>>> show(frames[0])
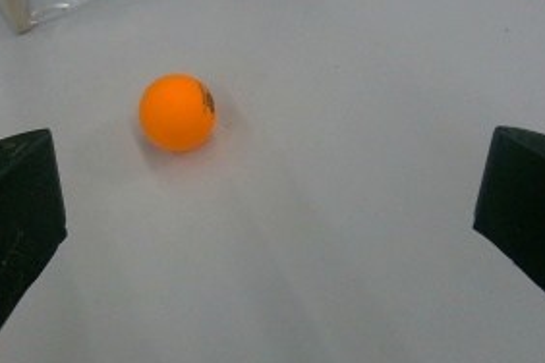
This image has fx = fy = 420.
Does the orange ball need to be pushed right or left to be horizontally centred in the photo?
Right.
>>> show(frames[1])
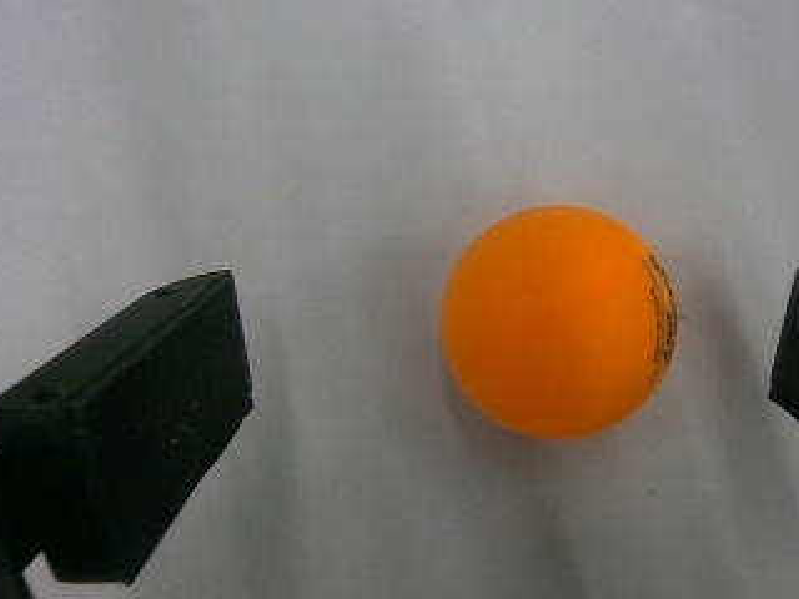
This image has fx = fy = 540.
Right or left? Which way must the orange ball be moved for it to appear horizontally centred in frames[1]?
Left.
